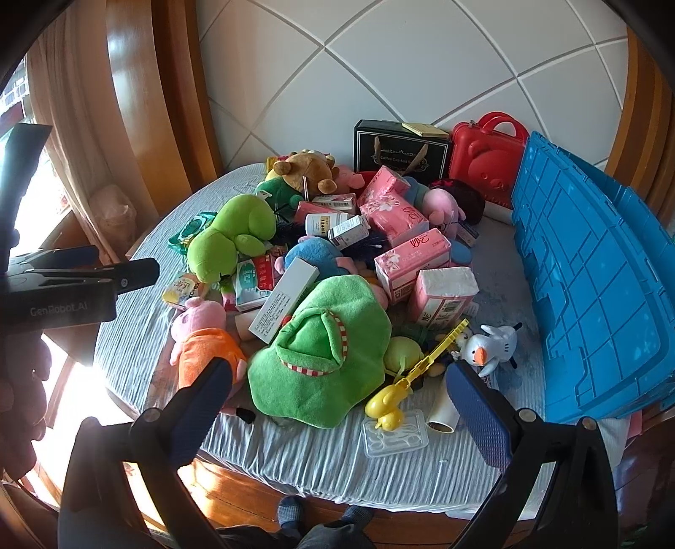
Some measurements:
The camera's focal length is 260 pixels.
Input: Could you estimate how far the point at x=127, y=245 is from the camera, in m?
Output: 0.880 metres
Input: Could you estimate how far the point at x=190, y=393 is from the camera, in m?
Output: 0.074 metres
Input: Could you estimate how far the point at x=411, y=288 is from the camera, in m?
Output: 0.409 metres
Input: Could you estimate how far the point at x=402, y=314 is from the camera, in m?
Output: 0.441 metres
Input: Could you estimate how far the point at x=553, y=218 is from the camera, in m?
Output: 0.331 metres
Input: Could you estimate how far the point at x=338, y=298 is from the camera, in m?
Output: 0.363 metres
